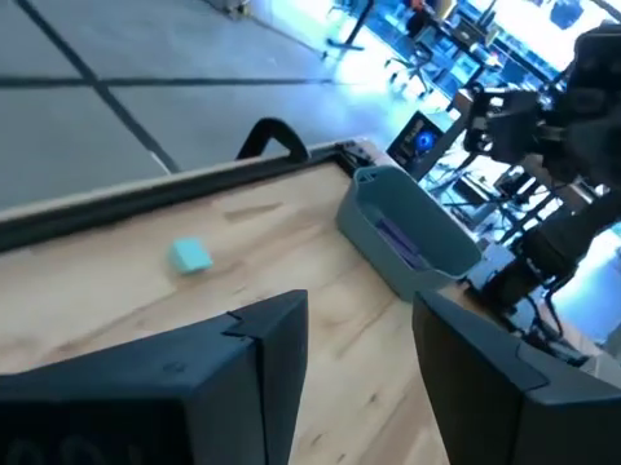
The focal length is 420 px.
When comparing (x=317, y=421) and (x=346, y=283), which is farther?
(x=346, y=283)

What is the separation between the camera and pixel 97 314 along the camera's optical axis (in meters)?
0.34

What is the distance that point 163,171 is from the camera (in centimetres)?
179.2

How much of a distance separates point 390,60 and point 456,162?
2.17 meters

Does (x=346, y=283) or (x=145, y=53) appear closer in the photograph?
(x=346, y=283)

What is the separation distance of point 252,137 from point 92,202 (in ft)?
1.00

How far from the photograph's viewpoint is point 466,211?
280.8 centimetres

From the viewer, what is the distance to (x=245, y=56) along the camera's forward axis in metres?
3.08

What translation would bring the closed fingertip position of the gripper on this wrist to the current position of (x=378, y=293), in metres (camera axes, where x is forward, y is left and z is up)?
(0.437, -0.076, -0.060)

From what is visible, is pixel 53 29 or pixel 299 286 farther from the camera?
pixel 53 29

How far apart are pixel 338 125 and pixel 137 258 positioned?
2.80m

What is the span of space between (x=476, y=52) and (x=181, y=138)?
3.16 m

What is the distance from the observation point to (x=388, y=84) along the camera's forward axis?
448.8 centimetres

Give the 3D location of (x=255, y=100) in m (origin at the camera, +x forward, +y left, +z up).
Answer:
(2.695, 0.349, 0.847)

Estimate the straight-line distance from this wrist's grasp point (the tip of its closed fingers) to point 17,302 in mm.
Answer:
316

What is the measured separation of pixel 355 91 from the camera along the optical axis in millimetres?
3778

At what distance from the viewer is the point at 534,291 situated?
671 mm

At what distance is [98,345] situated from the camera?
32.7 centimetres

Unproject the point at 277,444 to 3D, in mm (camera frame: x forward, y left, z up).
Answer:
(71, 6, -36)

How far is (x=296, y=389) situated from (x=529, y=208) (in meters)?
3.23

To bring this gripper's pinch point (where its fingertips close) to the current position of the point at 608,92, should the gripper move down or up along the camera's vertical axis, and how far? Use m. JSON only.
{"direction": "up", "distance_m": 0.126}

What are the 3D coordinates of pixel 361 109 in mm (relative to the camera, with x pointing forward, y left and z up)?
(3557, -436, 1048)

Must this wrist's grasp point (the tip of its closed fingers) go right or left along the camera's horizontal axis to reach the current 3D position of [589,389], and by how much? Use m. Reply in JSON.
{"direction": "right", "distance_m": 0.025}

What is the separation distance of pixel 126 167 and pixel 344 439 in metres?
1.59

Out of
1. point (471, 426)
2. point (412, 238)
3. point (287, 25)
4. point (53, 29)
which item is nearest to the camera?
point (471, 426)

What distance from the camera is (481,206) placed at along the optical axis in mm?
2826

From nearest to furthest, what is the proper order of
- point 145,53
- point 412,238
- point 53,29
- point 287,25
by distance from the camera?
1. point 412,238
2. point 53,29
3. point 145,53
4. point 287,25
